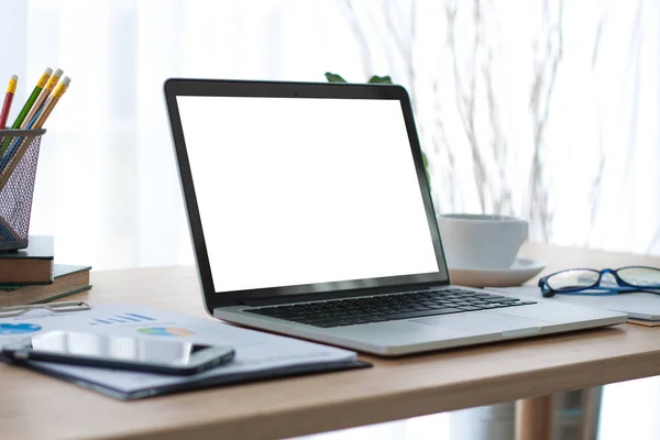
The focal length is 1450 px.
<question>Length of the straight line joining the yellow pencil at pixel (42, 97) and the saucer at pixel (497, 274), in m?</question>
<answer>~0.51m</answer>
<question>what's the real distance the laptop keyboard at pixel (388, 308) to the white ceramic cup at pixel (481, 240)
Answer in m.</question>
<answer>They're about 0.28m apart.</answer>
<question>distance from camera to the saucer, in m?</question>
<answer>Estimated at 1.54m.</answer>
<question>I need to know which is nearer the camera, the white ceramic cup or the laptop keyboard.</question>
<answer>That would be the laptop keyboard.</answer>
<question>Can you tell how far the laptop is from the camera, in m?</question>
<answer>Approximately 1.42m.</answer>
<question>Could you estimate how far the colored pencil at pixel (32, 98) is from the camera, in m?</question>
<answer>1.44m, roughly.</answer>
<question>Can you tell if the spot at (330, 194) is more than 3m away from the camera? (Y/N)</question>
<answer>N</answer>
<question>What is the depth value of the spot at (541, 338), in m?</question>
<answer>Roughly 1.27m.</answer>
